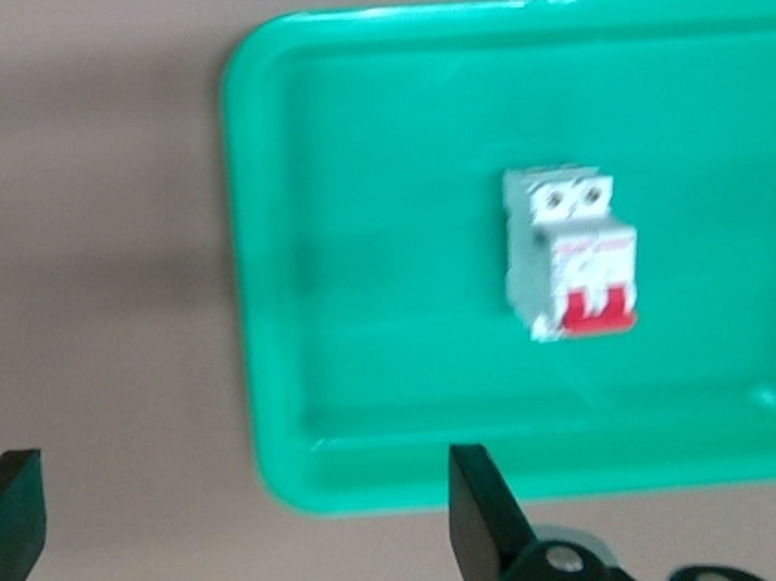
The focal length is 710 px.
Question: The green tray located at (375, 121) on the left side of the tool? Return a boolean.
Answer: false

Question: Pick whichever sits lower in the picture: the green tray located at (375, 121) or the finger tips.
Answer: the finger tips

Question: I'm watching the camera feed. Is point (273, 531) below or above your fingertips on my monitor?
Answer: below

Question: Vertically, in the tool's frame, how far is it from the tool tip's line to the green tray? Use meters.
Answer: up 0.077

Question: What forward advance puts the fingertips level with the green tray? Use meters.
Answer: 0.193

